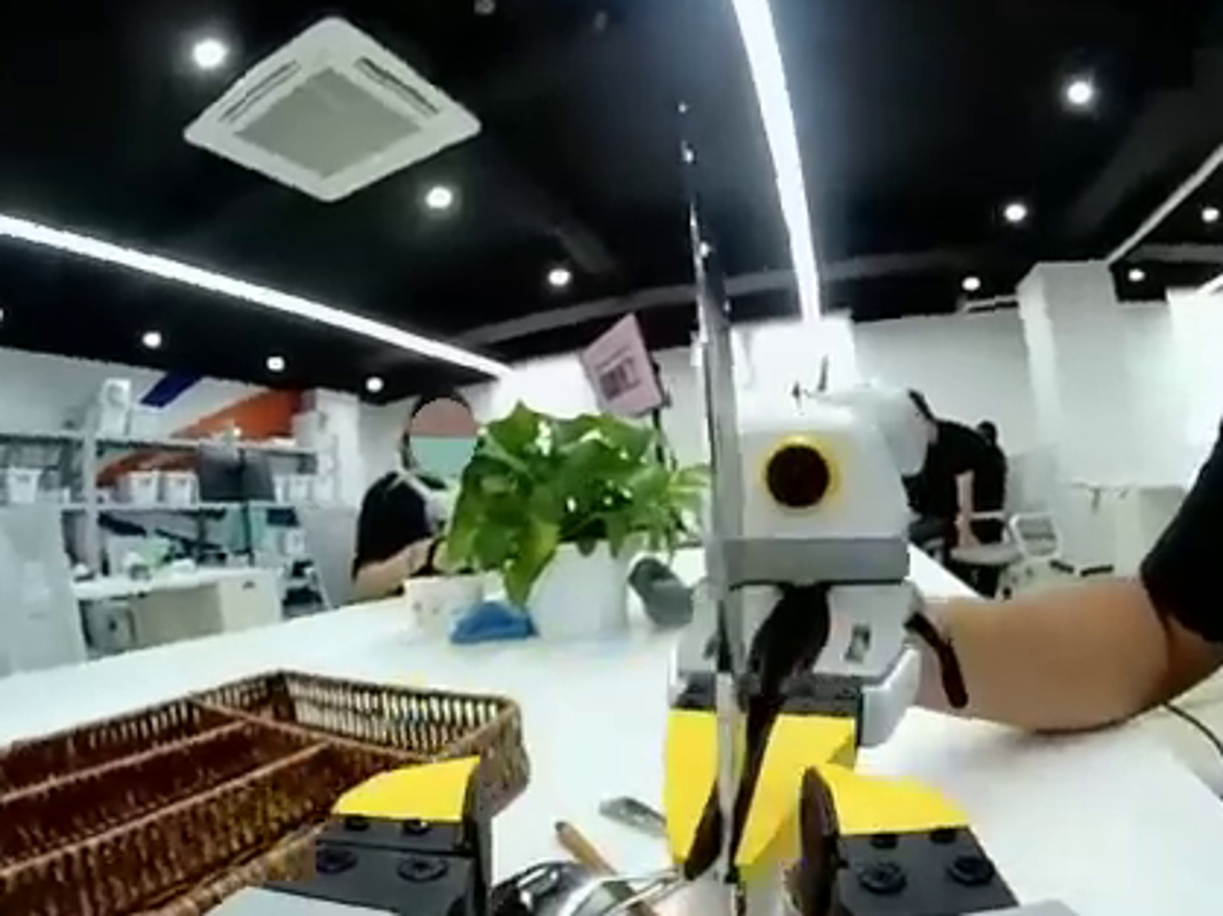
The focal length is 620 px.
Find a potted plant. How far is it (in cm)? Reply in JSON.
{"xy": [566, 498], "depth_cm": 72.9}
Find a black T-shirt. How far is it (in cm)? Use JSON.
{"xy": [396, 516], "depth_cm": 150.2}
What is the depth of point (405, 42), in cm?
169.7
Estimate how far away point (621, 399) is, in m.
2.269
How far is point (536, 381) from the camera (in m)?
5.481
